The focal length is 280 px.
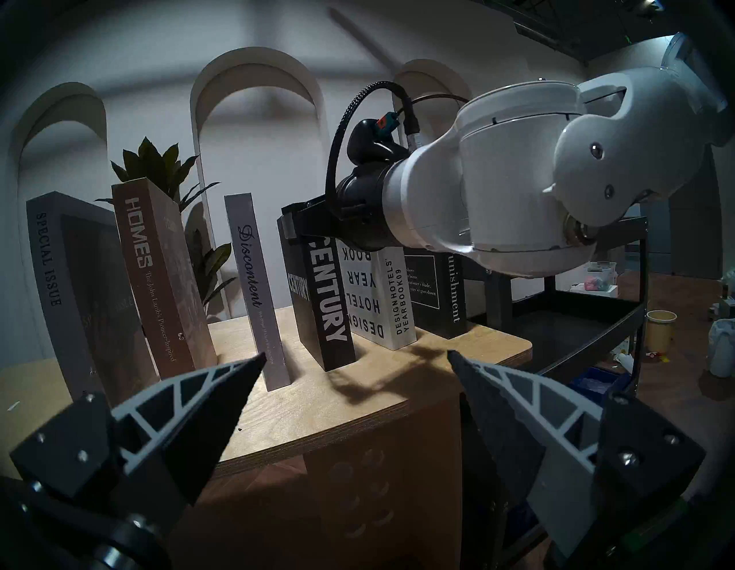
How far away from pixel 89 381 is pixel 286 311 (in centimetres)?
51.8

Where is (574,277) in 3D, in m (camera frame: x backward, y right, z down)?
(-2.973, 2.498, -0.064)

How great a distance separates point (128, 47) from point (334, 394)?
221.6 centimetres

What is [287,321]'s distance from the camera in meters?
0.65

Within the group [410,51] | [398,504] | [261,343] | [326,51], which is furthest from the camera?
[410,51]

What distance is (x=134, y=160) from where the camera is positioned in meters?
1.05

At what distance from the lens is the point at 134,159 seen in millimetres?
1047

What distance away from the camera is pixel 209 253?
1471 mm

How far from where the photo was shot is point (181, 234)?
1.332ft

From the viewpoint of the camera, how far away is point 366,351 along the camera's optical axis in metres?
0.42

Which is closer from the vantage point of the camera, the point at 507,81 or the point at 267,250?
the point at 267,250

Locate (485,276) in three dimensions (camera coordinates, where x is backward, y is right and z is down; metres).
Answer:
(-0.425, 0.196, -0.011)

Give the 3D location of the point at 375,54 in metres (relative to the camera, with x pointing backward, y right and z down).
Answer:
(-1.750, 0.113, -1.587)

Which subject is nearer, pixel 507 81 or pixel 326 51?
pixel 326 51

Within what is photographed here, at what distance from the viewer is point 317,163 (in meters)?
1.86

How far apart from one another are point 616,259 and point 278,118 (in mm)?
4191

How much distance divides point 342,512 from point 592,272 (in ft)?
7.05

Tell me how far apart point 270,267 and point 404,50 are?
1.83 meters

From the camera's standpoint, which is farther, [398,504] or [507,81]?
[507,81]

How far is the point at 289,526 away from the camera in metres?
0.86

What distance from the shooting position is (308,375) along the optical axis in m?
0.36

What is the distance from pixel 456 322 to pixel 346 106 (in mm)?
1778

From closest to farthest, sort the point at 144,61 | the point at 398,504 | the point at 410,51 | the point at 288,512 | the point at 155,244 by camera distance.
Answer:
the point at 155,244
the point at 398,504
the point at 288,512
the point at 144,61
the point at 410,51
